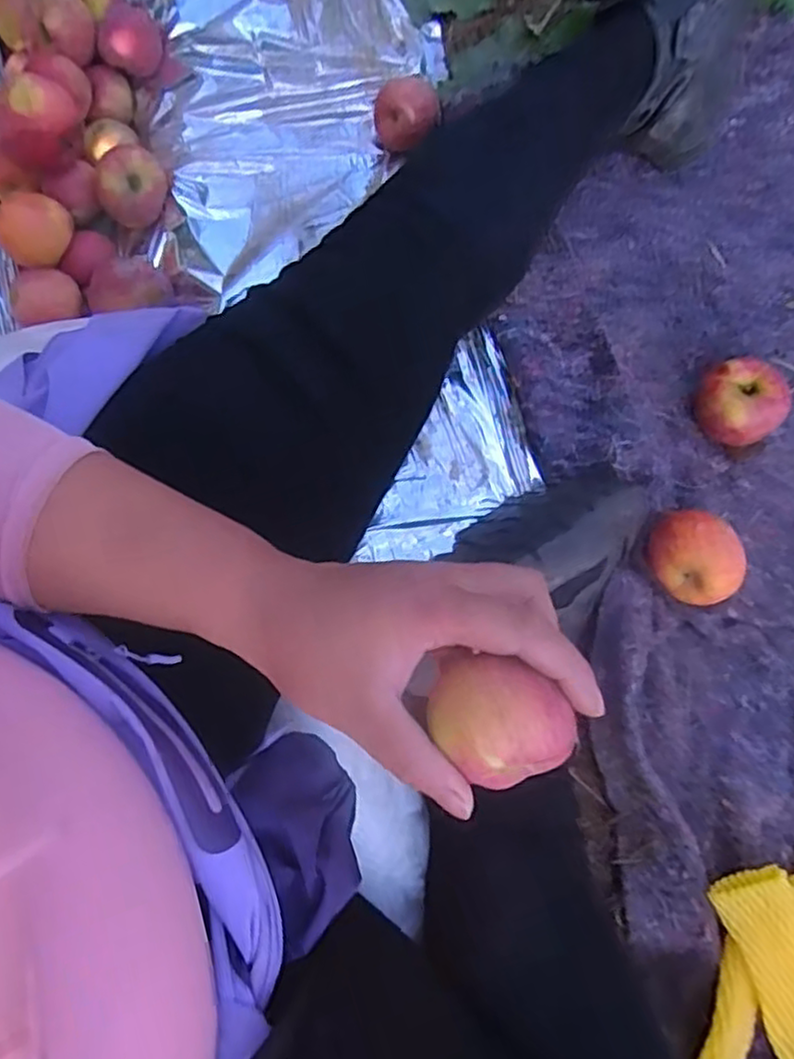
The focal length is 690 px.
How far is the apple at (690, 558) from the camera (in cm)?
61.4
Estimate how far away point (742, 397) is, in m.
0.610
